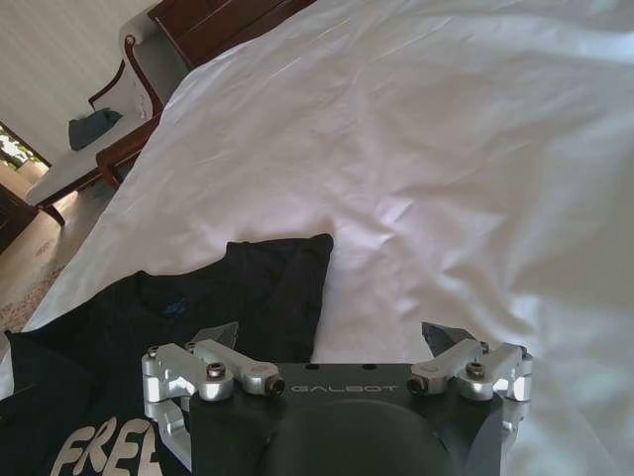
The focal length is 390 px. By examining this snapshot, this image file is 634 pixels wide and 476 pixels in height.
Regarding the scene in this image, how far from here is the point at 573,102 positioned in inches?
14.05

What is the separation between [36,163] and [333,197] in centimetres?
536.5

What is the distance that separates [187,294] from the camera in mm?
475

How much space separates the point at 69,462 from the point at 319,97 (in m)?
0.59

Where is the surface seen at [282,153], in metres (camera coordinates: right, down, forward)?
(-0.045, -0.134, 0.588)

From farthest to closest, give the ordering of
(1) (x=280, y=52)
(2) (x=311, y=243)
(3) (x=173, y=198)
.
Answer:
1. (1) (x=280, y=52)
2. (3) (x=173, y=198)
3. (2) (x=311, y=243)

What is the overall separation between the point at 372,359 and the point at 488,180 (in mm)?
190

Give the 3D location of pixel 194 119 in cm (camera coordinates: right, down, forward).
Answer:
(-29.4, -30.4, 96.1)

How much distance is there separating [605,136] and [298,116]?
445mm

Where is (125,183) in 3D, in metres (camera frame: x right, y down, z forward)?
(-0.472, -0.145, 0.971)

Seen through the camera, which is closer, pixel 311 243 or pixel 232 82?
pixel 311 243

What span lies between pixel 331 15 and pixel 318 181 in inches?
28.51

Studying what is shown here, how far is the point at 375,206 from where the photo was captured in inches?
16.04

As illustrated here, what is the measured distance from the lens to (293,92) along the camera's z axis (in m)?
0.74

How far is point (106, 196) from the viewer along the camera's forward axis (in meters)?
3.35

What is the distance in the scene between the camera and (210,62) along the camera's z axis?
4.431 ft

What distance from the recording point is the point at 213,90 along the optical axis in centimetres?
108.6

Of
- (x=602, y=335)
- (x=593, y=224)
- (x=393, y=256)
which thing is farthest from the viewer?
(x=393, y=256)

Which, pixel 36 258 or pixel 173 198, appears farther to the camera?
pixel 36 258

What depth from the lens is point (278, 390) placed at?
0.12 metres

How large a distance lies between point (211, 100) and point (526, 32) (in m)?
0.77

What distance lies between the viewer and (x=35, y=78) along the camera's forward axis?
3.34m
